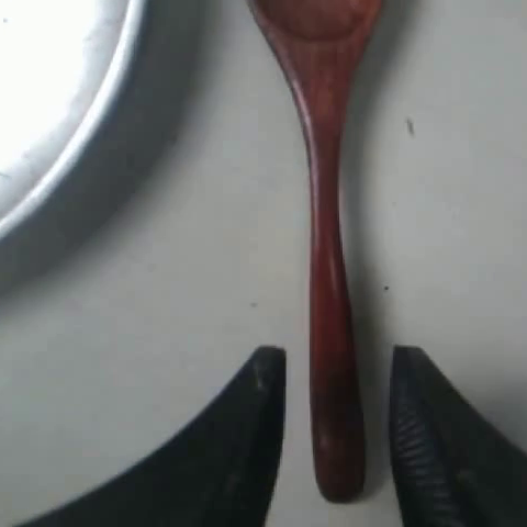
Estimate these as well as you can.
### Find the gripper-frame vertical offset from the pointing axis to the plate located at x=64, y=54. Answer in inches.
Go 2.7in up.

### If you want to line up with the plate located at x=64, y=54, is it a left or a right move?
Should be left.

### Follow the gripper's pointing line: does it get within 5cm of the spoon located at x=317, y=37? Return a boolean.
False

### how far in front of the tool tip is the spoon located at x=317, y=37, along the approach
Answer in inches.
1.8in more.

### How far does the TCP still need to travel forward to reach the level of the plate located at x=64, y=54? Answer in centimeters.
Approx. 4.4cm.

